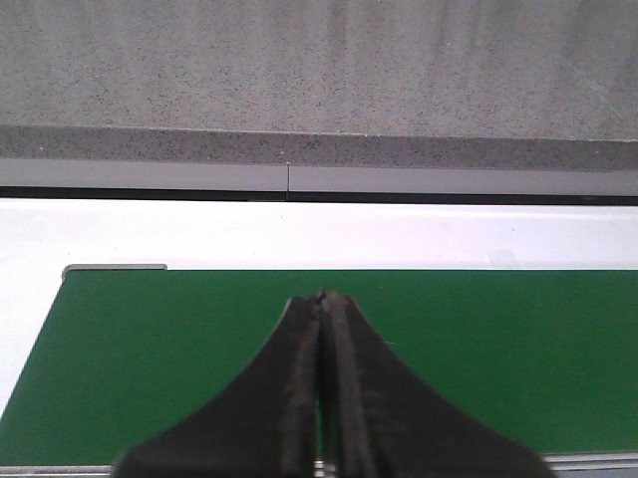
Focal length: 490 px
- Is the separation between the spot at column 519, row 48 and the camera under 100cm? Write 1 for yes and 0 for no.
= 1
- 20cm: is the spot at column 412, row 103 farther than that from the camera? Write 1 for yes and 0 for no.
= 1
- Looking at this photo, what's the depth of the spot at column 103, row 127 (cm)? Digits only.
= 48.6
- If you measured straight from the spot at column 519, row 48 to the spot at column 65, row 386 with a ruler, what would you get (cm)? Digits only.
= 68.1
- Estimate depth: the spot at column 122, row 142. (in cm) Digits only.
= 49.8
